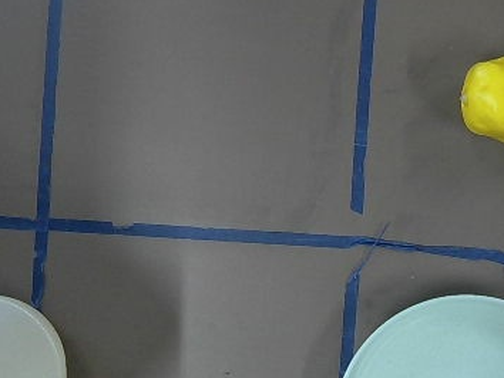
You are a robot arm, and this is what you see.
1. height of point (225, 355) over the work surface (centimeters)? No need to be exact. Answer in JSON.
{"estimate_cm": 0}
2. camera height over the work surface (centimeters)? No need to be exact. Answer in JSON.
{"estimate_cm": 51}
